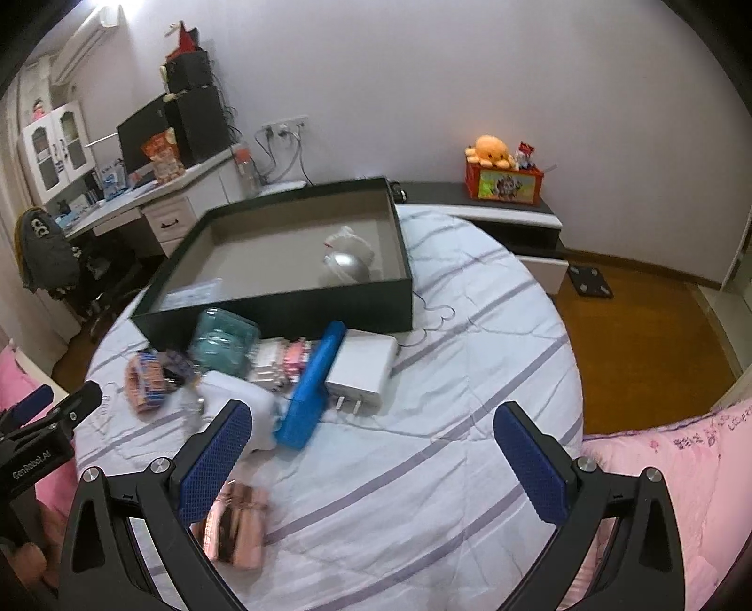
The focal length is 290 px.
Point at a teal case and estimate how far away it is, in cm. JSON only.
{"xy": [223, 341], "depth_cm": 19.7}
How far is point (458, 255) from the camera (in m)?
0.30
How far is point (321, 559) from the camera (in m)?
0.13
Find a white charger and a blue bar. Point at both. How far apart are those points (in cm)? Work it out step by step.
White charger: at (364, 367), depth ≈ 20.2 cm
Blue bar: at (313, 388), depth ≈ 19.4 cm
Difference across the image ≈ 3.8 cm
Depth difference = 20.2 - 19.4 = 0.8 cm
Total distance = √(difference across the image² + depth difference²) = √(3.8² + 0.8²) = 3.9 cm
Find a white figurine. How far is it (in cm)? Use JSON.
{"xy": [348, 259], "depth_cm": 25.0}
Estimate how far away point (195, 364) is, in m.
0.22
